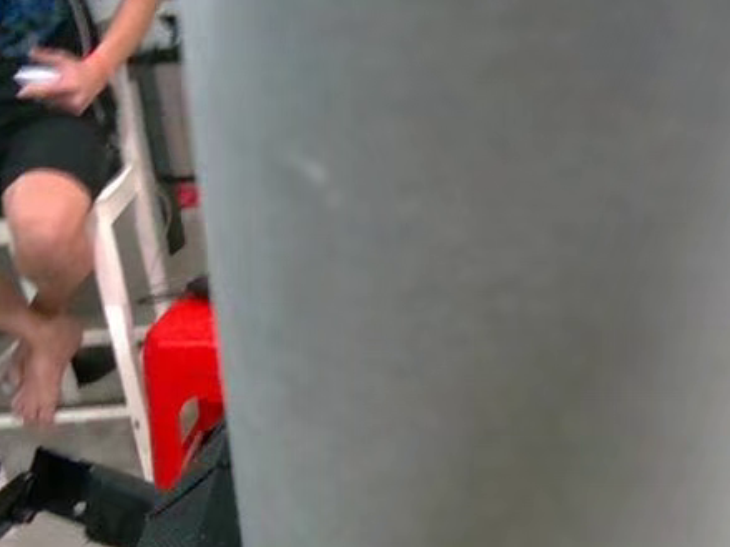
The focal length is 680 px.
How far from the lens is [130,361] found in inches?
42.75

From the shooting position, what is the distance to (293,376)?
5.0cm

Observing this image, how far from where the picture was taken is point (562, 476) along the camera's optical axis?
4.6 cm

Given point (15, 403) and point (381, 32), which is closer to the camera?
point (381, 32)

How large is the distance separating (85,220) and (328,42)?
1.06 metres

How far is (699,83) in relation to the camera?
0.120ft

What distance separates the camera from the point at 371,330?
45mm

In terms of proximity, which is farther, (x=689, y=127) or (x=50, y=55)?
(x=50, y=55)

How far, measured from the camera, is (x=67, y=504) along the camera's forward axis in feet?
0.64

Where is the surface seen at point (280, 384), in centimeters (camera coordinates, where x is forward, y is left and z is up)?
(5.1, 0.6, -0.8)

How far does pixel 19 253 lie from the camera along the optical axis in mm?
964

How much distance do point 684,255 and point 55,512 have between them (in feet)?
0.67

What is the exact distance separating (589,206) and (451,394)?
0.60 inches

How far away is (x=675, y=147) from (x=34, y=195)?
3.425 feet

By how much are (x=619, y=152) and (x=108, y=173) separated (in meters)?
1.16

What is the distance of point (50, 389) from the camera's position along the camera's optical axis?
110.8 cm

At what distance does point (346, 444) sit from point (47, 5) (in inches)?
48.49

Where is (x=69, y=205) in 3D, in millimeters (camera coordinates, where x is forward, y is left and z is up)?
(973, 428, 98)

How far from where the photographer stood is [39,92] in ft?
3.51

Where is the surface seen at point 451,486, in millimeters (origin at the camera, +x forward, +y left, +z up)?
(47, -6, -15)
